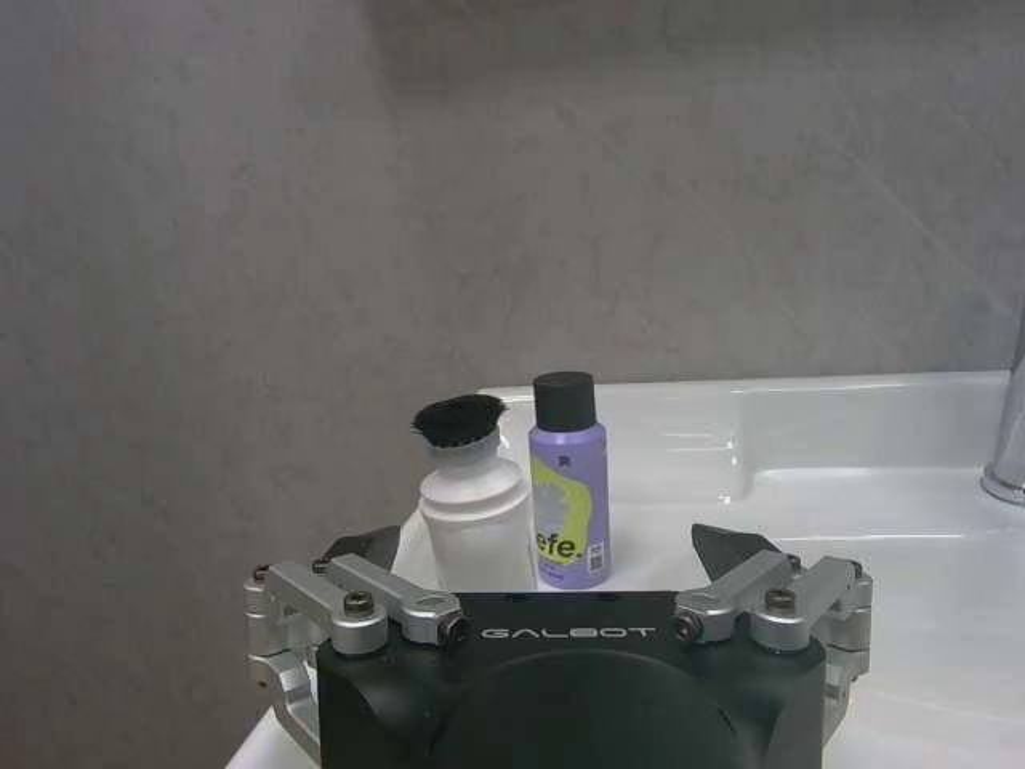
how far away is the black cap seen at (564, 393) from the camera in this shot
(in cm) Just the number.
34.0

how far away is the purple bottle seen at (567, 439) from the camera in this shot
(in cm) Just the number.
34.2

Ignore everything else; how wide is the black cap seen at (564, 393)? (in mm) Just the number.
31

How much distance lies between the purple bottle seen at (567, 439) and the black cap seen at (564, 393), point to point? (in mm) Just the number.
25

